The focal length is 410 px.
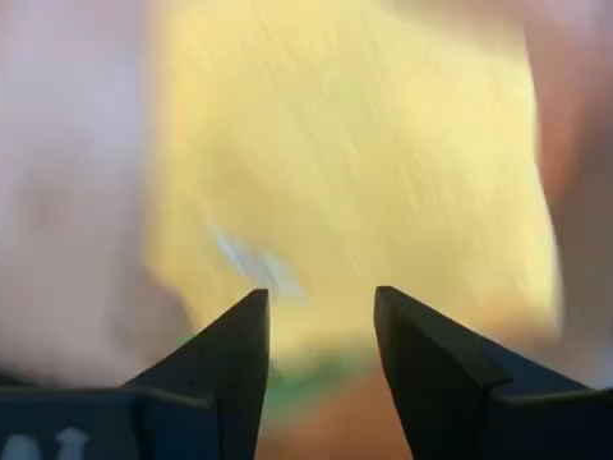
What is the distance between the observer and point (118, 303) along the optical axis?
0.22m

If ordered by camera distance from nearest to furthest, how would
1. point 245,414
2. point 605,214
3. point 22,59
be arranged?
point 245,414 → point 22,59 → point 605,214

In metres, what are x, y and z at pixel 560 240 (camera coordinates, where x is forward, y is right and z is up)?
(0.248, 0.147, -0.006)

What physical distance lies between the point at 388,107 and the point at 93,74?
0.503 feet

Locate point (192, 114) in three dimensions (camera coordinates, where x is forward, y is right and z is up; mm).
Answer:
(212, -59, 60)

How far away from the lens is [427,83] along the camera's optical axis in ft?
0.71

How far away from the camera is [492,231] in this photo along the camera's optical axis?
0.21m

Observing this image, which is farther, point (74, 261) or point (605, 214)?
point (605, 214)

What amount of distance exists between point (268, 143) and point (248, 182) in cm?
2.3

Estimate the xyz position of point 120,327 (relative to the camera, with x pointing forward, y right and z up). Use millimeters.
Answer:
(224, -104, -55)

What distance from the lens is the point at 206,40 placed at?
0.21 m

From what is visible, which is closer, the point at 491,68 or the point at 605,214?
the point at 491,68

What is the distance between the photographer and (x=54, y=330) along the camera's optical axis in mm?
218

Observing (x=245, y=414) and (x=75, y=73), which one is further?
(x=75, y=73)

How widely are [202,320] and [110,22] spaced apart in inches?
6.39

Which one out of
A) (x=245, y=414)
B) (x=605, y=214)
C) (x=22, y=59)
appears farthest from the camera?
(x=605, y=214)

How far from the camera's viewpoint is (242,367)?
68 millimetres

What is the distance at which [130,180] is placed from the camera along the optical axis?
0.708ft

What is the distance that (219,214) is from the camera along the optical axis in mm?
217

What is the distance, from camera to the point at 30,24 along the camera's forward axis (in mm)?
198

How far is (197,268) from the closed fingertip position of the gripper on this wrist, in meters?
0.13

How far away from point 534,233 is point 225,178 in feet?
0.53

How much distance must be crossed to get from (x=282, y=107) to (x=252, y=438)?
0.17 m

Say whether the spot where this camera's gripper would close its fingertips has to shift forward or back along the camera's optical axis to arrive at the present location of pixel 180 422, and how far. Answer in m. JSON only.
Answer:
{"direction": "back", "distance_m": 0.069}

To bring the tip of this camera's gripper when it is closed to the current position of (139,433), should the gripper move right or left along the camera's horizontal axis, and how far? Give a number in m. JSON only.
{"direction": "left", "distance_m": 0.018}

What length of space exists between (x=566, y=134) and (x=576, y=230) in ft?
0.19

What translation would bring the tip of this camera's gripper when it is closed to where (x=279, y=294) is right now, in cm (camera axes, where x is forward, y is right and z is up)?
(10.7, -1.8, -1.4)
